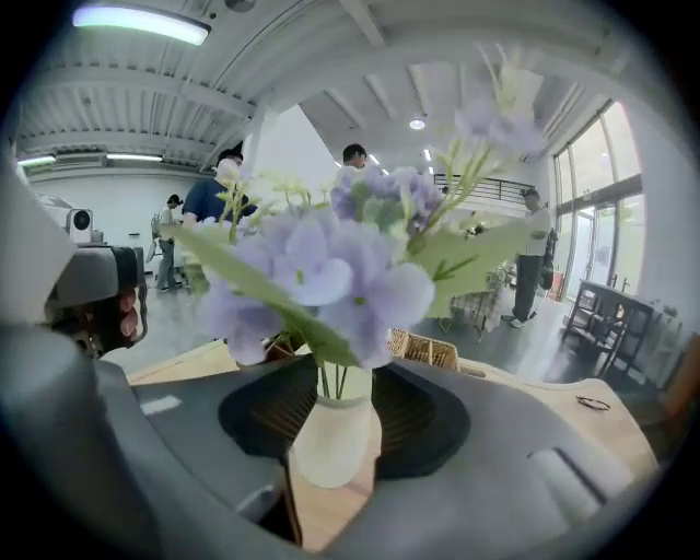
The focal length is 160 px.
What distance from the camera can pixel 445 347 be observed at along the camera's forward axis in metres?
0.386

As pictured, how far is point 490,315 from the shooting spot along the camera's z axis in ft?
4.348

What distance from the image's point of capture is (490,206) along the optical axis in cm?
442.8

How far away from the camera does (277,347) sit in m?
0.331

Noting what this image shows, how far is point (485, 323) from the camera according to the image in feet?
4.505

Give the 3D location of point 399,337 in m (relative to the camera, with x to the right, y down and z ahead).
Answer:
(0.133, 0.160, 0.399)

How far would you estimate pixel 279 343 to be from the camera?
1.139 ft

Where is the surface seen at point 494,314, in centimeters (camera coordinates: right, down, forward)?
(143.7, 38.4, 128.3)

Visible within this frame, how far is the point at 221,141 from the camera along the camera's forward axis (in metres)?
2.015

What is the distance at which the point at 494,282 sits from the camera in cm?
112.4

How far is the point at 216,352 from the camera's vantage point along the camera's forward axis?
0.381m
